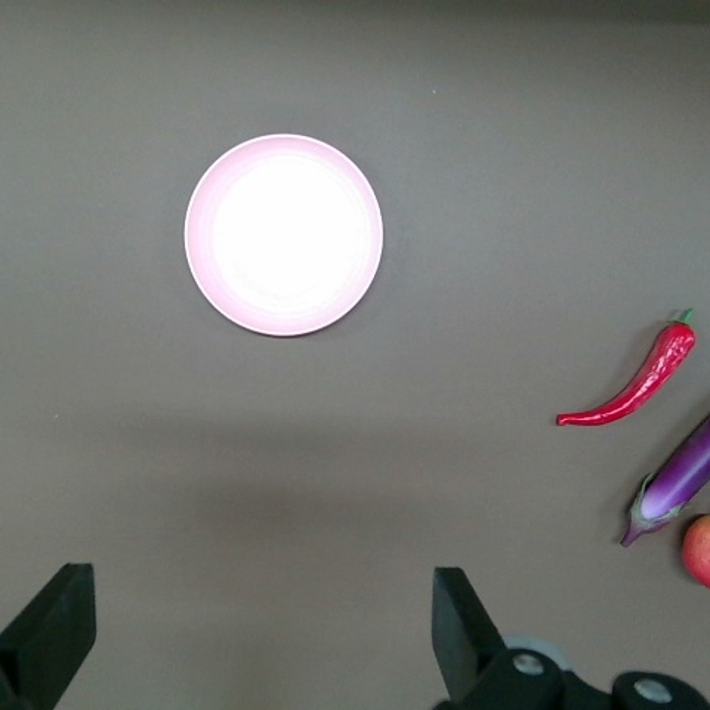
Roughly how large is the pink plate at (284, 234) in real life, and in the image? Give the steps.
Physical span ≈ 19.9 cm
Edges: (284, 135), (284, 336)
Span in pixels = 336 - 135 = 201 px
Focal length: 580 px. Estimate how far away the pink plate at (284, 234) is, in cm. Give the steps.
Depth = focal length · physical span / span in pixels = 580 · 19.9 / 201 = 57.4 cm
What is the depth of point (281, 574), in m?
0.631
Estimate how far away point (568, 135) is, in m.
0.577
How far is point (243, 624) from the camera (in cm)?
63.8
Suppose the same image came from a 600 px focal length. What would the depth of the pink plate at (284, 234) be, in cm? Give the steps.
Depth = focal length · physical span / span in pixels = 600 · 19.9 / 201 = 59.4 cm
